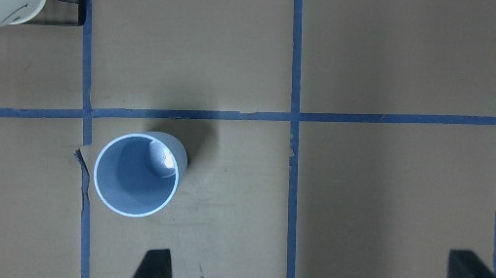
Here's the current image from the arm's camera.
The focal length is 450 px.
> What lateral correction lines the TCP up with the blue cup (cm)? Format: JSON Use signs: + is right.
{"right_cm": -16.4}
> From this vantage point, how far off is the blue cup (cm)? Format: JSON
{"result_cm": 52.3}
